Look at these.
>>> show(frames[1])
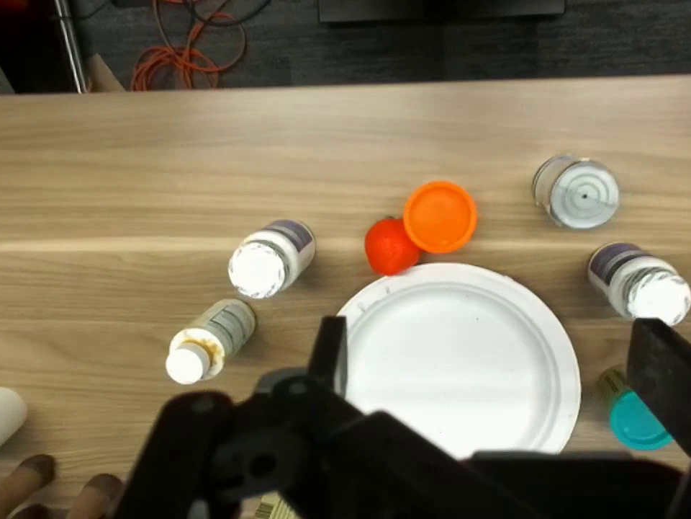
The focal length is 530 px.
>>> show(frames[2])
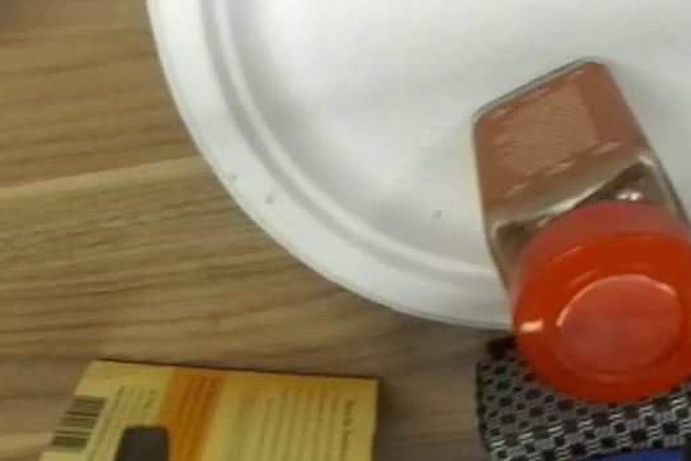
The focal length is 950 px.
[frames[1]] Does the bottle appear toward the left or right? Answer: Left.
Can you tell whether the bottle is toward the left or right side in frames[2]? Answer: Right.
